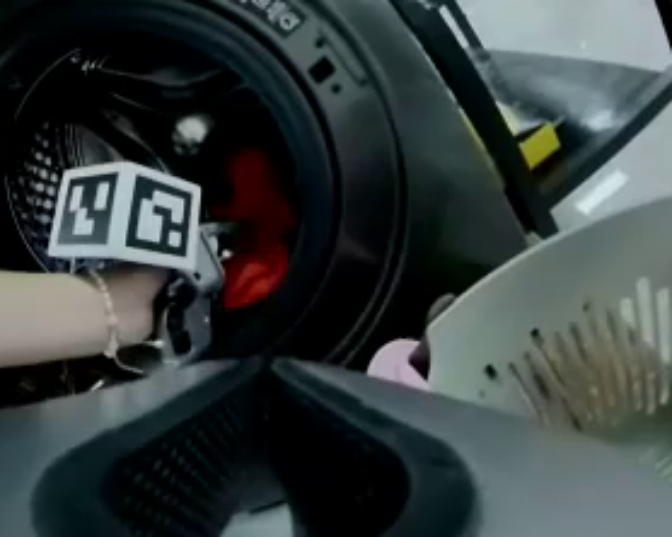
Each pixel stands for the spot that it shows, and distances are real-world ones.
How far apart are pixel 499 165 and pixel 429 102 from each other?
321mm

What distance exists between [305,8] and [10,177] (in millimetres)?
357

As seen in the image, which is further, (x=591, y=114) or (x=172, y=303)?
(x=591, y=114)

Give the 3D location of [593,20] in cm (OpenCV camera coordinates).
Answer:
(136.8, -114.7, 141.1)

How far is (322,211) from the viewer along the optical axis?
324mm

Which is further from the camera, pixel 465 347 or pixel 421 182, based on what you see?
pixel 421 182

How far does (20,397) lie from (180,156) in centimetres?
54.4

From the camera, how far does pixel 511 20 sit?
2.002 meters

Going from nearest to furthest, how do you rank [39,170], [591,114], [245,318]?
[245,318] → [39,170] → [591,114]

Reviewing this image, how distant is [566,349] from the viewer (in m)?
0.259

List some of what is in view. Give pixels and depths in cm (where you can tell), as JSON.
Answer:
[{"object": "white slotted plastic laundry basket", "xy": [632, 260]}, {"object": "dark grey front-loading washing machine", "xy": [327, 81], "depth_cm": 26.5}]

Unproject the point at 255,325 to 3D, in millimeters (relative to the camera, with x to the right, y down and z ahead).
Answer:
(-81, 60, 372)

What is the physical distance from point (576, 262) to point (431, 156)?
0.156m

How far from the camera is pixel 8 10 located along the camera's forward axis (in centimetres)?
16.4

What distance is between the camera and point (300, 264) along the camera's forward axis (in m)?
0.346

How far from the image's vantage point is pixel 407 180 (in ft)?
1.053

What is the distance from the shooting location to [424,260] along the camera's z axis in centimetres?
36.7

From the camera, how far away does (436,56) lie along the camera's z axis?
0.430 m
